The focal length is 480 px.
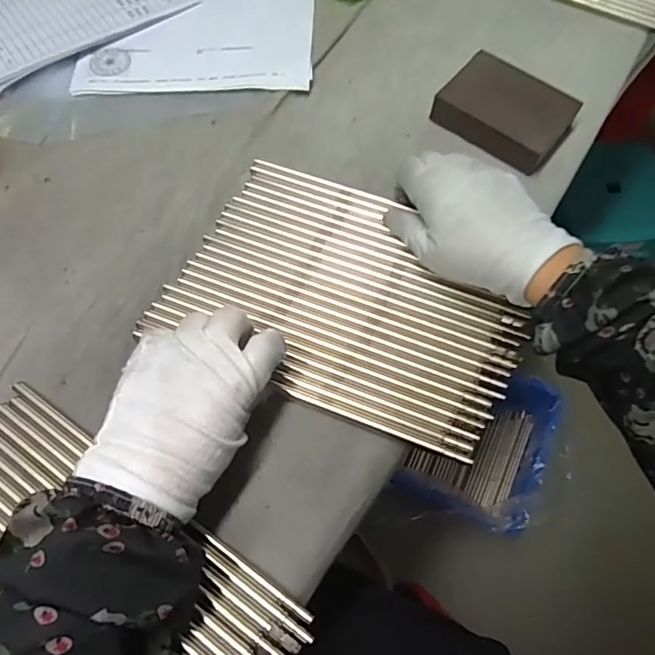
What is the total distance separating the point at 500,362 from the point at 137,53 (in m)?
0.413

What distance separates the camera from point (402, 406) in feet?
1.008

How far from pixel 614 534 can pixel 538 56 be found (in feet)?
2.544

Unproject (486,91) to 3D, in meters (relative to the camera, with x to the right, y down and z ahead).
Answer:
(0.126, -0.186, 0.389)

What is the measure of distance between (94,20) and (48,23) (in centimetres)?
4.2

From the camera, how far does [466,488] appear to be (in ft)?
3.330

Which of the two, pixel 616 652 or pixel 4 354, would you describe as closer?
pixel 4 354

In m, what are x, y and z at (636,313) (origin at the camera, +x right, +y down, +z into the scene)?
(0.165, -0.007, 0.255)

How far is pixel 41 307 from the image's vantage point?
1.125ft

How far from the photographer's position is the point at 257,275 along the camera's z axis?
1.148 ft

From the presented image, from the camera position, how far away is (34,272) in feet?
1.165

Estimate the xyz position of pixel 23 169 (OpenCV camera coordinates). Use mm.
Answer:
(-244, -126, 397)

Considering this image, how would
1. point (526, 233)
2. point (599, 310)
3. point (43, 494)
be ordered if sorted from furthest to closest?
1. point (526, 233)
2. point (599, 310)
3. point (43, 494)

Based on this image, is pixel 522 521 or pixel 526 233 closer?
pixel 526 233

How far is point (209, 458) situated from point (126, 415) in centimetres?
4.8

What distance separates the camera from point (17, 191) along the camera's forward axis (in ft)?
1.269

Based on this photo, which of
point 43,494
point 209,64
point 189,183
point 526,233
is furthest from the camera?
point 209,64

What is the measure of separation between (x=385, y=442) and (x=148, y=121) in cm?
32.8

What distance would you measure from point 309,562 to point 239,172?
29.0 cm

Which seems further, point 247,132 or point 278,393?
point 247,132

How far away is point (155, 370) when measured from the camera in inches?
10.11

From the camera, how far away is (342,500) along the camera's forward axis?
0.287m

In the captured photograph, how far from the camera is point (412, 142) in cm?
40.5
